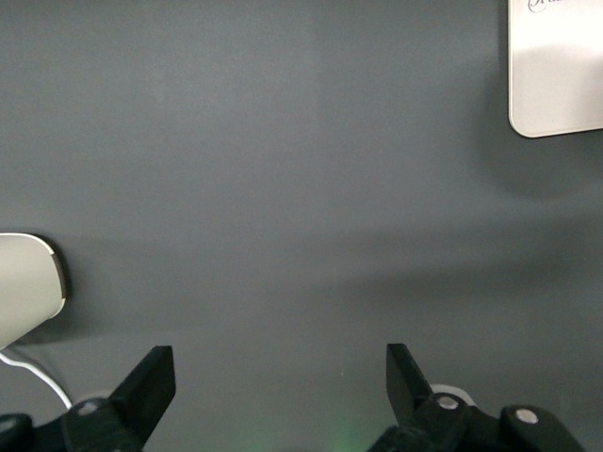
I want to know how far the spot at pixel x=462, y=24 is from the spot at pixel x=220, y=38.
A. 14.9 cm
B. 7.0 cm
C. 67.7 cm
D. 31.8 cm
D
How far away from the viewer does the spot at pixel x=462, y=24 sit?
A. 163.2 cm
B. 108.0 cm
C. 71.5 cm
D. 47.3 cm
D
From where this photo was taken, how far away is the spot at pixel x=72, y=88?
A. 22.5 cm
B. 49.2 cm
C. 10.3 cm
D. 4.7 cm
B
How far is the spot at pixel x=234, y=116 from me, looking through this camera?
A. 50.0 cm
B. 17.8 cm
C. 25.1 cm
D. 35.4 cm
A
need distance the spot at pixel x=486, y=169 to the spot at pixel x=234, y=116
A. 36.2 cm
B. 18.4 cm
A
How far does the spot at pixel x=486, y=169 lie from the point of view of this shot?
A. 31.4 cm
B. 11.7 cm
C. 19.2 cm
D. 51.5 cm
D
Depth reading at the spot at pixel x=534, y=300?
A. 84.6 cm
B. 55.9 cm
B
The spot at pixel x=220, y=38 — depth?
A. 47.8 cm
B. 23.4 cm
C. 198.5 cm
D. 97.4 cm
A
